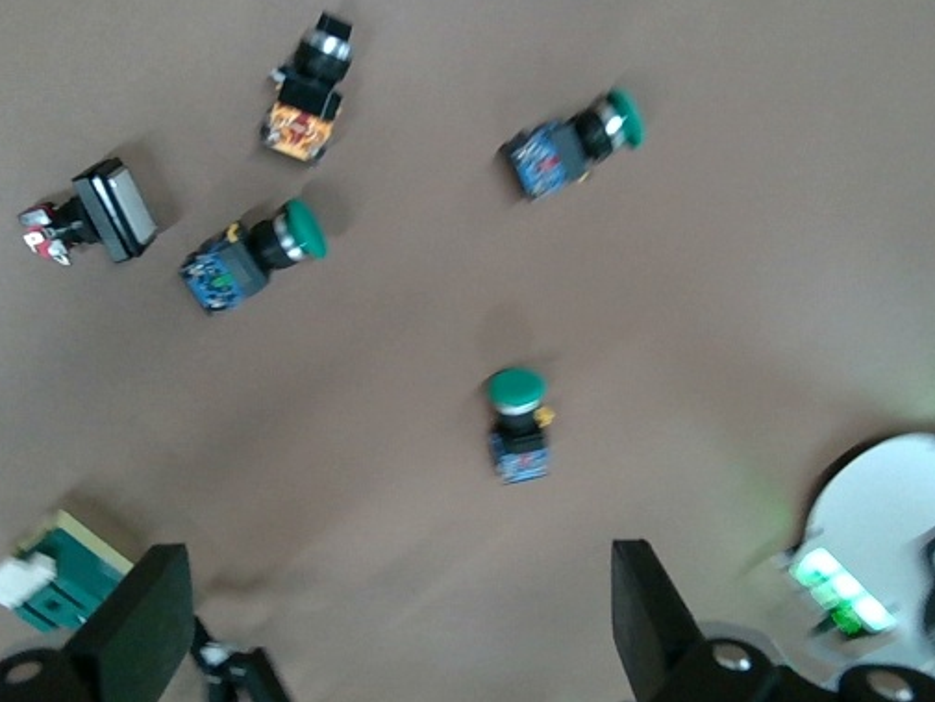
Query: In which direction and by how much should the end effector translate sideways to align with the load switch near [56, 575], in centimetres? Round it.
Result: 23 cm left or so.
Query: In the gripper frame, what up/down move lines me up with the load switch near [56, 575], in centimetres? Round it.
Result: It's 14 cm down.
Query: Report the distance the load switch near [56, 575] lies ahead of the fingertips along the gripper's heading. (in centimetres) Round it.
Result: 26 cm in the pointing direction.
